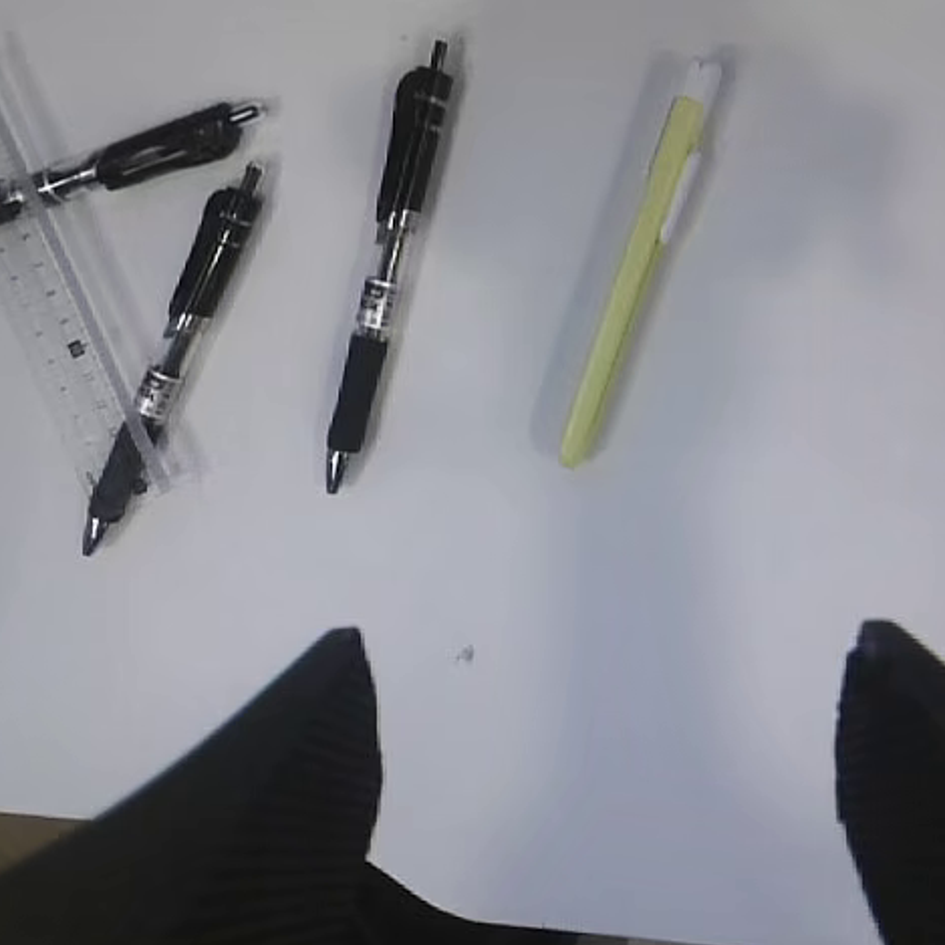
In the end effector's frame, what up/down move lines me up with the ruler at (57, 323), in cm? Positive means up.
-3.1
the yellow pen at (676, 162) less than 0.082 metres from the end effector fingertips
no
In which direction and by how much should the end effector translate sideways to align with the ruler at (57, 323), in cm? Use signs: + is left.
18.4
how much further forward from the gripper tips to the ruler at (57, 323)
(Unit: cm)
23.7
